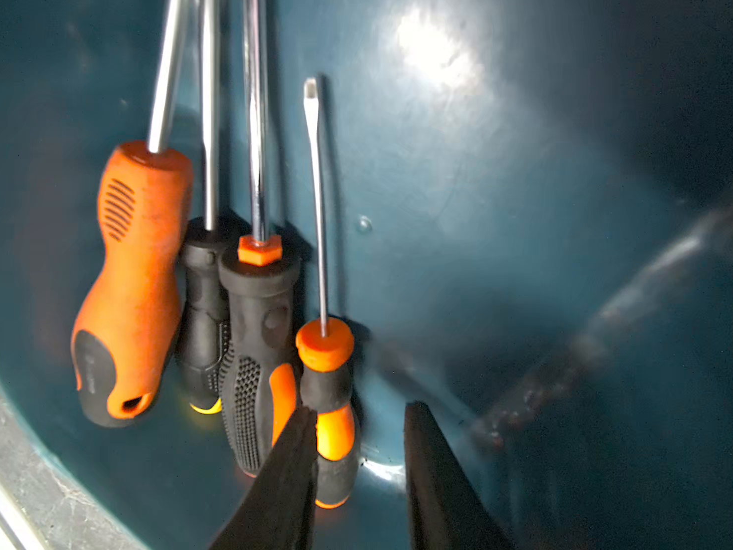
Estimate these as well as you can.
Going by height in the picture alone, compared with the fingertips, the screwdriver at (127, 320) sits higher.
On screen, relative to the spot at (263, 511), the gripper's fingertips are higher.
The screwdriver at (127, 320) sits 10.1 cm from the camera.
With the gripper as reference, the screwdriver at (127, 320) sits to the left.
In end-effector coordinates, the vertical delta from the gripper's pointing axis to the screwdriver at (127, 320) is 2.3 cm up.
